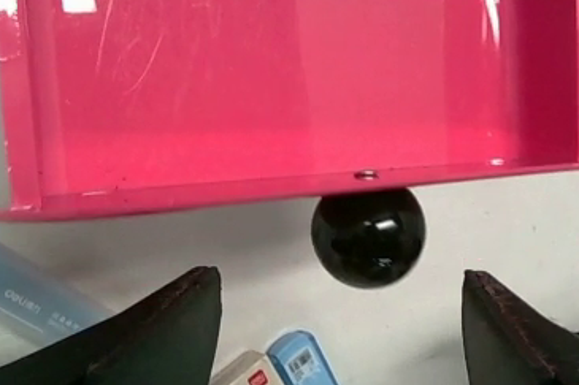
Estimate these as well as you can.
gripper advance to level with the round black knob: 2.2cm
lateral move to align with the round black knob: right by 0.7cm
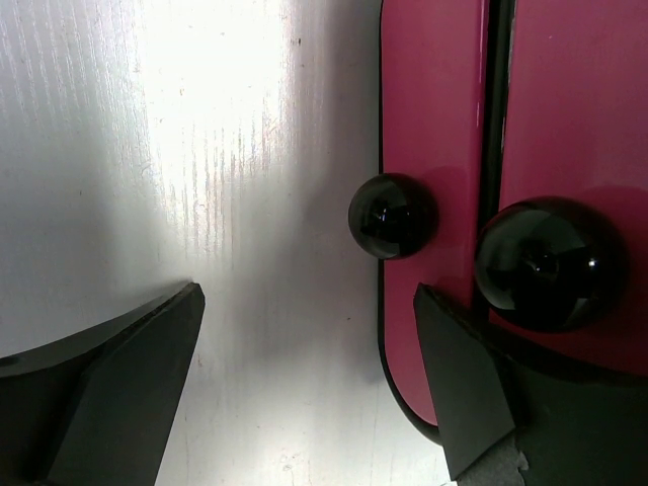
gripper advance to level with the round black knob at pixel x=392, y=210: 1.0cm
lateral move to align with the round black knob at pixel x=392, y=210: right by 2.8cm
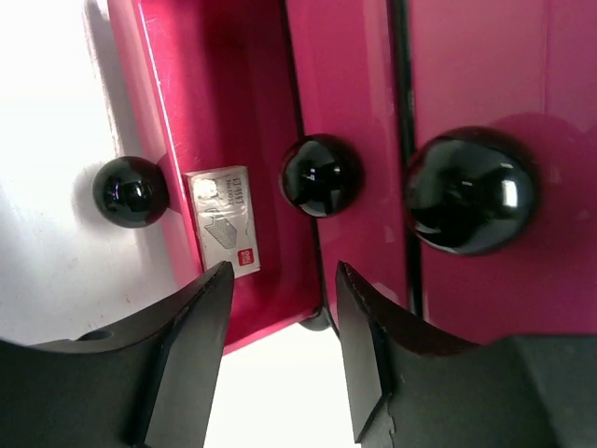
gripper advance to level with the white eraser: 4.0cm
lateral move to align with the round black knob at pixel x=471, y=179: right by 4.3cm
